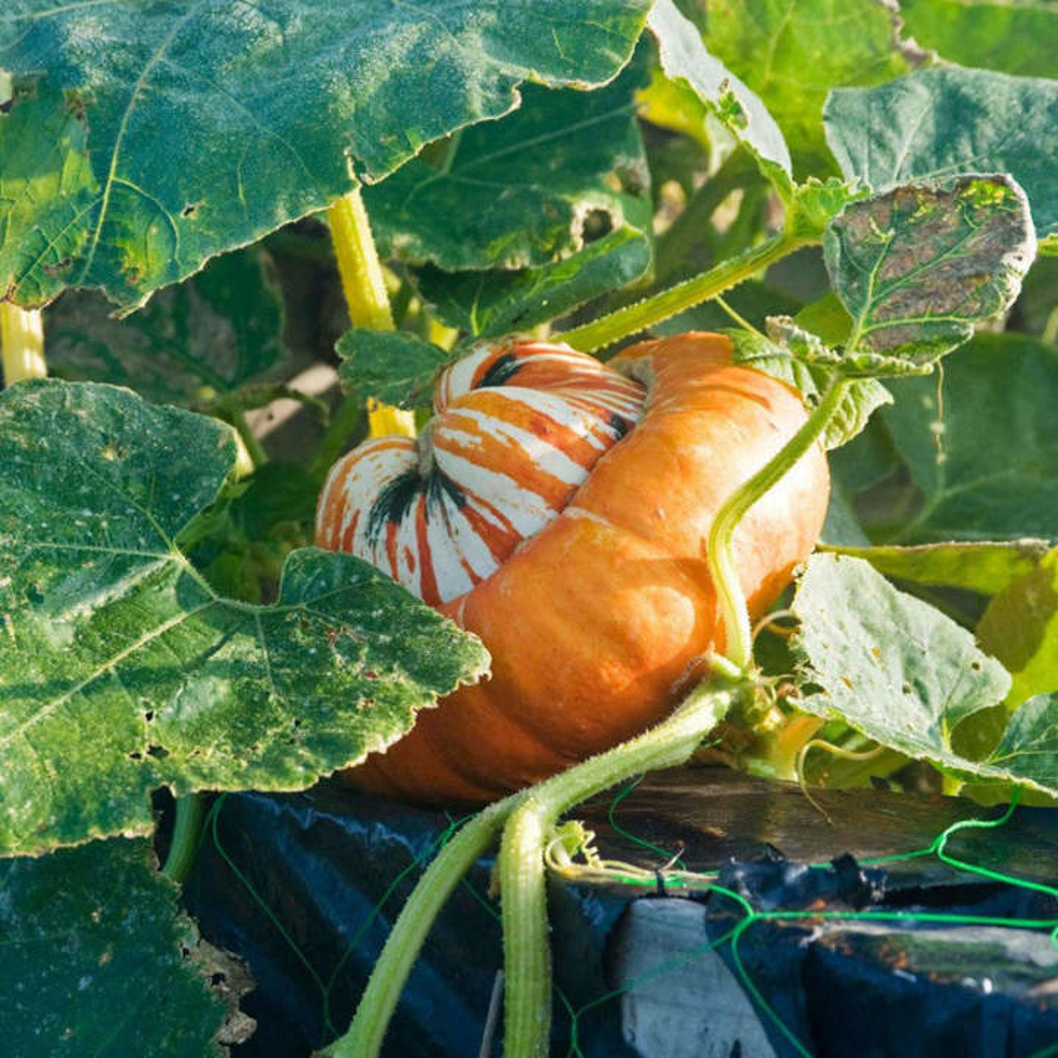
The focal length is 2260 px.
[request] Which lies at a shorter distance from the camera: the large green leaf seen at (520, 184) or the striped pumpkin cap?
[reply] The striped pumpkin cap is nearer.
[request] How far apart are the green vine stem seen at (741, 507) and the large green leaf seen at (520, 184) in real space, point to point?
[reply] The distance is about 34.1 centimeters.
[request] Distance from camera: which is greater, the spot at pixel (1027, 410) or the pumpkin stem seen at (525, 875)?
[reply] The farther one is the spot at pixel (1027, 410).
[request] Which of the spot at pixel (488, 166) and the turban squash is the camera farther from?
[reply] I think the spot at pixel (488, 166).
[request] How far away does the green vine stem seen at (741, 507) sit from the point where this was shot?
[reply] I'd estimate 90.4 centimeters.
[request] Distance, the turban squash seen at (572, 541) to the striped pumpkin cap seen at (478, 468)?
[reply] About 6.5 centimeters, straight-line.
